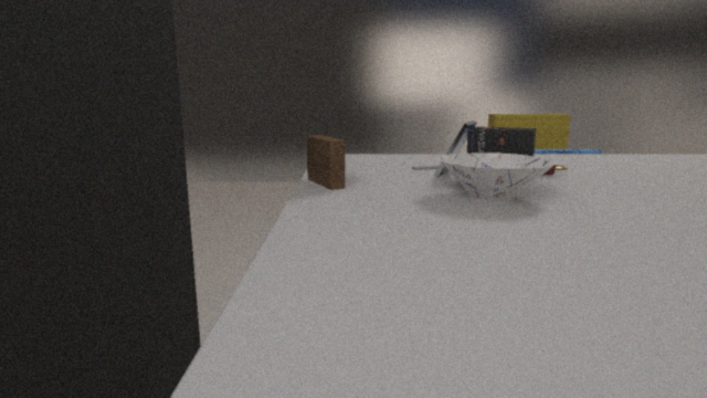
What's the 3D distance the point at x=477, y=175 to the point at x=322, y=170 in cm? 20
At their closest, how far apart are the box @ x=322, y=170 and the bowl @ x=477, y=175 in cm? 11
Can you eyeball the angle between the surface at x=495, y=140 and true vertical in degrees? 0
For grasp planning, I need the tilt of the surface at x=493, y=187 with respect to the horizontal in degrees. 46
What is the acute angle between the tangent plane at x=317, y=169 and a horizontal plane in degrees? 90
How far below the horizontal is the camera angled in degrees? 13
